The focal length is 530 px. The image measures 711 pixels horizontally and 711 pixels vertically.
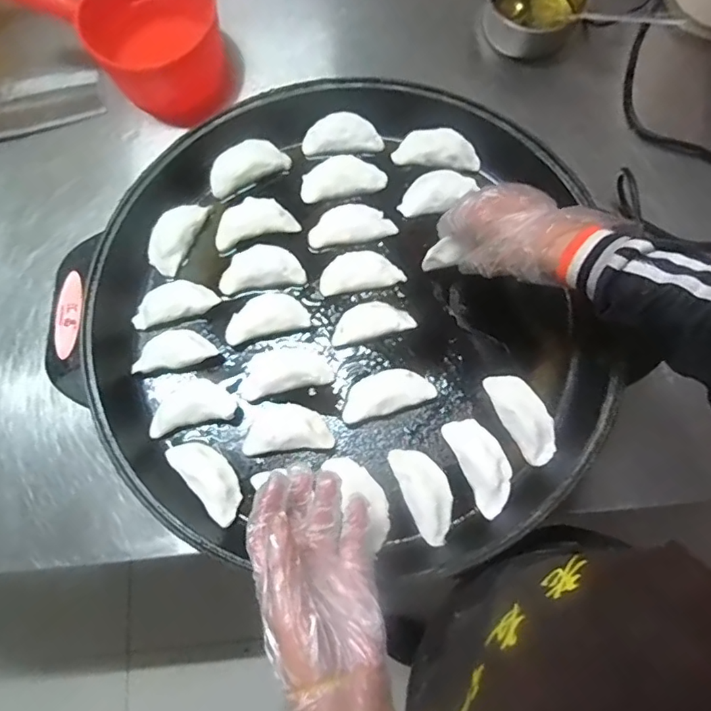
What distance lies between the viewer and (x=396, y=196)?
64.4 cm

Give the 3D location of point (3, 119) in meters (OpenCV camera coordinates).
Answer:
(-0.471, -0.316, 0.706)

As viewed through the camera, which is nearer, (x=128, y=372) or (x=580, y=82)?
(x=128, y=372)

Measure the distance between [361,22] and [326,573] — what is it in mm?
762

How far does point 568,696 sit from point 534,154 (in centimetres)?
51.2

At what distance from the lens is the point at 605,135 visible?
2.285ft

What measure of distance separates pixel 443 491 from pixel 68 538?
41.1 centimetres

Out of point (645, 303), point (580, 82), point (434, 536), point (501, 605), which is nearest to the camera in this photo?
point (501, 605)

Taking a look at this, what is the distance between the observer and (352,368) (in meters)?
0.581

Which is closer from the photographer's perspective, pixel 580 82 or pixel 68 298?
pixel 68 298

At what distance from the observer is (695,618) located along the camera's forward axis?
0.233 m

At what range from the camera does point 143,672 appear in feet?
4.243

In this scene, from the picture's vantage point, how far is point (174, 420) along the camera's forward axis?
0.550m

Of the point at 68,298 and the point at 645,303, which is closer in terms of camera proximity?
the point at 645,303

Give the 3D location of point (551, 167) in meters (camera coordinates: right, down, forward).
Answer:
(0.212, -0.203, 0.571)

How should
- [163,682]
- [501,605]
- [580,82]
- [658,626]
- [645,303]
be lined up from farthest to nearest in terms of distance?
[163,682] > [580,82] > [645,303] > [501,605] > [658,626]

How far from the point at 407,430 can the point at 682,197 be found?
48.3 cm

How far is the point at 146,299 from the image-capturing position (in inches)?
23.40

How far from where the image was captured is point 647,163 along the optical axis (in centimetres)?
69.5

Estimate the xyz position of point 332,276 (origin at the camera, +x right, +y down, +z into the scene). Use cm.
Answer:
(-2.5, -8.8, 59.3)

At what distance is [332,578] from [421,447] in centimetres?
20.4

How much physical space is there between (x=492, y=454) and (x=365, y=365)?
6.38 inches

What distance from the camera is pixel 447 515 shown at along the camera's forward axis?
514 mm
